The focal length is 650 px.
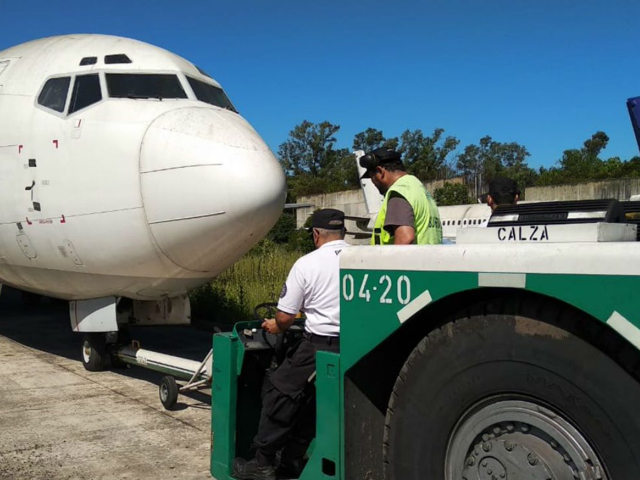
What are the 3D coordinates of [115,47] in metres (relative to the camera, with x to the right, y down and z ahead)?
(-2.27, -2.14, 7.18)

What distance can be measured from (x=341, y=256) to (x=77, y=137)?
4492 mm

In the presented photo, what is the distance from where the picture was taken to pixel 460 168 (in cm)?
7381

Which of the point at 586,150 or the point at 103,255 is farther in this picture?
the point at 586,150

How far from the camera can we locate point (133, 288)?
659 cm

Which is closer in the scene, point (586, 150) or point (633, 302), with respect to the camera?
point (633, 302)

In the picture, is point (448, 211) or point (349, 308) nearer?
point (349, 308)

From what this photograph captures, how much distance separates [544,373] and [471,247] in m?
0.52

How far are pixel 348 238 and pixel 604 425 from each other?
82.4ft

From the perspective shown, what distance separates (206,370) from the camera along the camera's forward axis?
19.0 feet

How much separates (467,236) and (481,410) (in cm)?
68

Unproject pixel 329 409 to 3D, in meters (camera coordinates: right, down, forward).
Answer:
(0.04, 0.76, 2.92)

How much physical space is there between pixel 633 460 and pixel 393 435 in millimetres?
991

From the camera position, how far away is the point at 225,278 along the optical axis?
14.8 metres

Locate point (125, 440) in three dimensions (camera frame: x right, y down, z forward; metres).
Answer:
(-1.57, 1.62, 5.22)

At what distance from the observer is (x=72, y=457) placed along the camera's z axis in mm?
4841

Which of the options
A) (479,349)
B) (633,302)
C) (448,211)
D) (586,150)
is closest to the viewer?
(633,302)

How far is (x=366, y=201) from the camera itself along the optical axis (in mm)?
24193

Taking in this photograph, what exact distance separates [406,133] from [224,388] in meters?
63.1

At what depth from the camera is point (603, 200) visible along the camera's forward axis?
256cm

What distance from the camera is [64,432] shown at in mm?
5429

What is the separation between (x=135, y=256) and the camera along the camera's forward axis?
612 cm

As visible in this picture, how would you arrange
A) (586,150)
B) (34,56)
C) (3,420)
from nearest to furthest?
(3,420)
(34,56)
(586,150)
